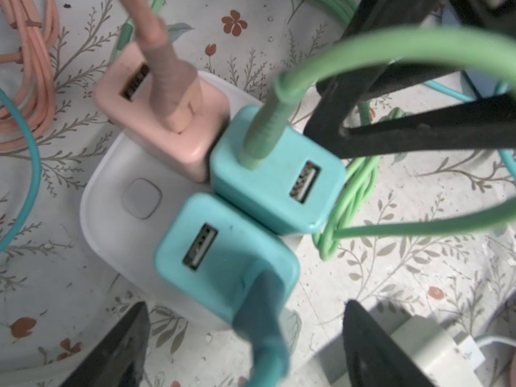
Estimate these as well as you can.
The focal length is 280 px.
> In which direction and by how much should the end effector translate sideways to align with the USB port at (208, 232)? Reply in plain English.
0.4 inches left to line up with the USB port at (208, 232).
> How far does the TCP still need to travel forward to reach the level of the teal plug at (286, 193)? Tell me briefly.
0.3 inches ahead.
> Operator check: the teal plug at (286, 193) left or right of TCP? Tell me briefly.
That's right.
> The teal plug at (286, 193) - up or down from the gripper's centerline in the wrist image? Tell me briefly.
Shift up.
